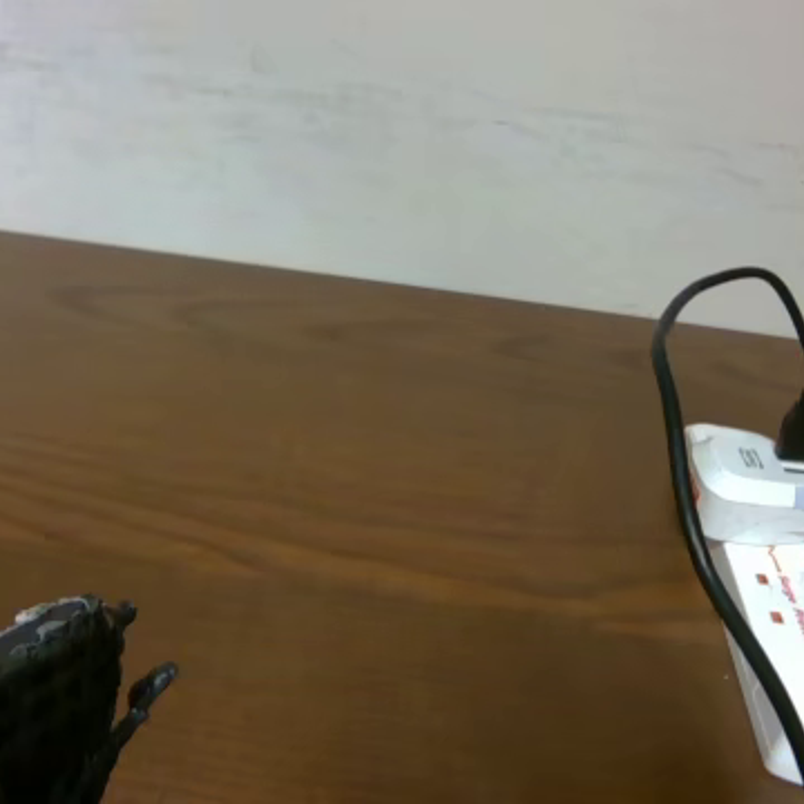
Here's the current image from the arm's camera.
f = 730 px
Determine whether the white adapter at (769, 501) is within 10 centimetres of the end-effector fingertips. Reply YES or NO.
NO

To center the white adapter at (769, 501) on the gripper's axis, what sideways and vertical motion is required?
right 13.8 centimetres, then down 11.0 centimetres

